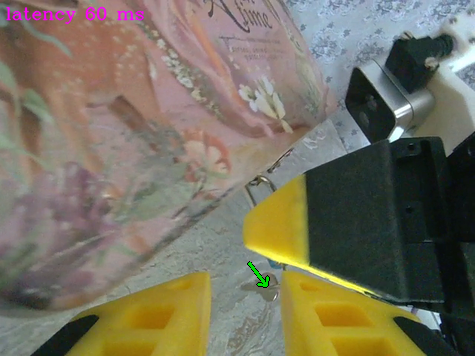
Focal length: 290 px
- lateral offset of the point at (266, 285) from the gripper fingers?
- Right by 1.6 centimetres
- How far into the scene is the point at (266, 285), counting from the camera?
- 22.0 centimetres
